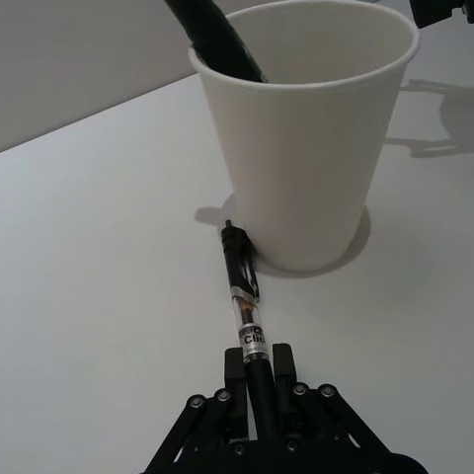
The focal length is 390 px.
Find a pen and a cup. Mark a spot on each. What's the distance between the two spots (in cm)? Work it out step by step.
Pen: pixel (214, 39), depth ≈ 14.2 cm
Cup: pixel (302, 135), depth ≈ 14.5 cm
Offset across the image ≈ 4.8 cm
Depth offset = 14.5 - 14.2 = 0.3 cm
Distance = sqrt(offset across the image^2 + depth offset^2) = sqrt(4.8^2 + 0.3^2) = 4.8 cm
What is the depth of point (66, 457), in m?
0.176
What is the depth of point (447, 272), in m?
0.238
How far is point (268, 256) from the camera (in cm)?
23.3
